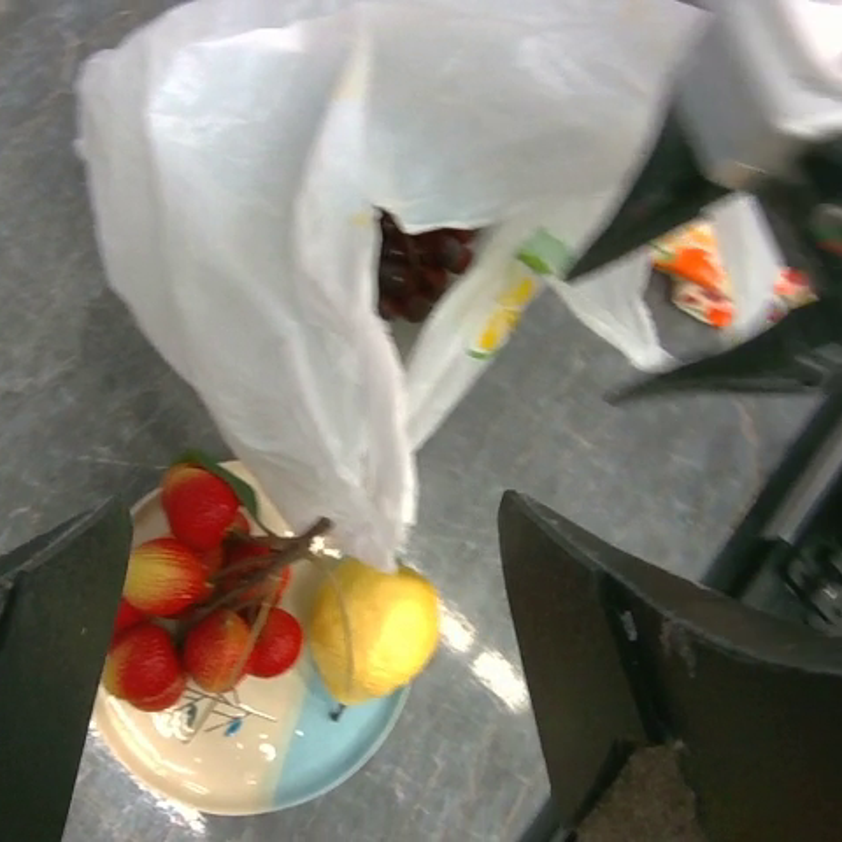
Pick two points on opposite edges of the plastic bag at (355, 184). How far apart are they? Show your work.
Actual span ≈ 26.3 cm
Endpoints: (122, 44), (534, 292)
Span in the image = sqrt((534 - 122)^2 + (292 - 44)^2) = 481 px
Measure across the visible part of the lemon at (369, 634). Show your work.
Actual span ≈ 7.2 cm
Endpoints: (310, 624), (436, 646)
Span in the image = sqrt((436 - 310)^2 + (646 - 624)^2) = 128 px
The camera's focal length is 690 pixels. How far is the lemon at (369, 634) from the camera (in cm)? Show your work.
Distance = focal length * actual span / span in the image = 690 * 7.2 / 128 = 38.8 cm
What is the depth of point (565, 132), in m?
0.348
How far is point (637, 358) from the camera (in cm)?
41.3
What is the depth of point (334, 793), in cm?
42.6
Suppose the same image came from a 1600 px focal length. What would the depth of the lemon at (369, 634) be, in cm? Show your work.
Distance = focal length * actual span / span in the image = 1600 * 7.2 / 128 = 90.0 cm
